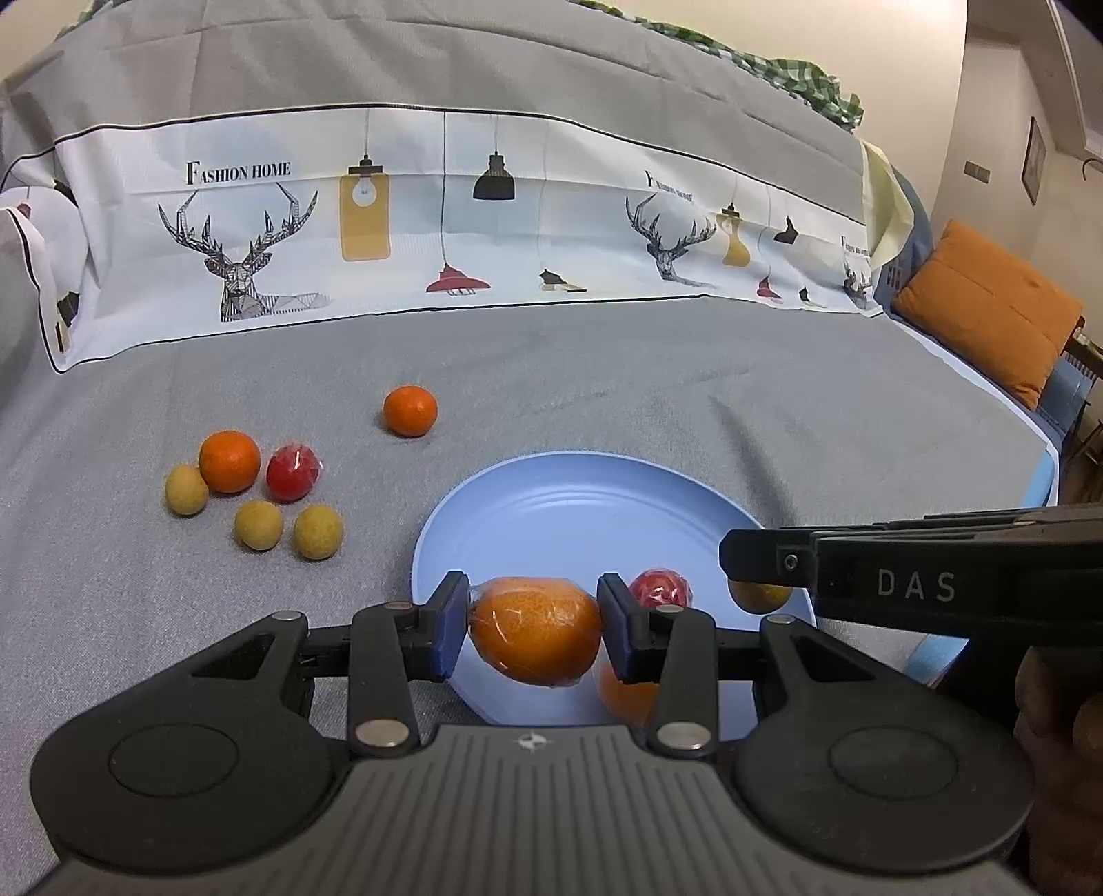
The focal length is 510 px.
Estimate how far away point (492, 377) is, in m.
0.423
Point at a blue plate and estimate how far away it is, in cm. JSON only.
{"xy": [586, 502], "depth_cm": 30.2}
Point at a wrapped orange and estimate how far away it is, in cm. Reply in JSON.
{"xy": [537, 640], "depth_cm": 12.4}
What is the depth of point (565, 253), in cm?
67.9
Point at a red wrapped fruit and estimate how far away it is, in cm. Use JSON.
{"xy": [660, 588], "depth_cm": 22.4}
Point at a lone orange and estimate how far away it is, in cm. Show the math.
Pixel: (409, 410)
Endpoints: (382, 411), (438, 411)
Apparent size = 438 − 382 = 56 px
Physical size ≈ 3.9 cm
Distance from the camera = focal length × physical size ÷ apparent size = 510 × 3.9 ÷ 56 = 35.5 cm
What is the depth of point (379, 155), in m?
0.514
